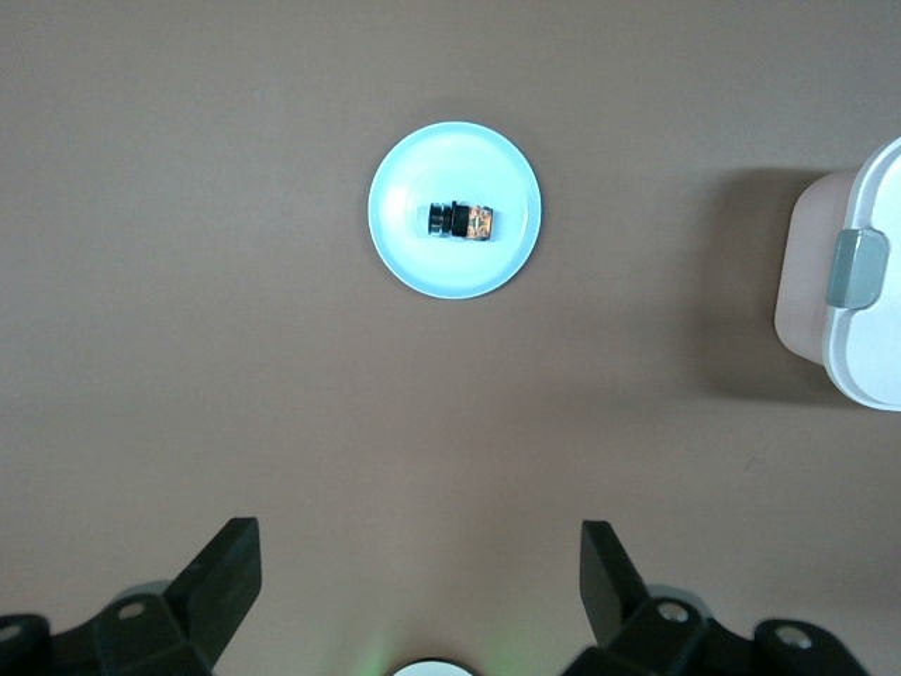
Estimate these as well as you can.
> Give your best guess for how wide the blue plate at (448, 162) is. Use cm.
18.3 cm
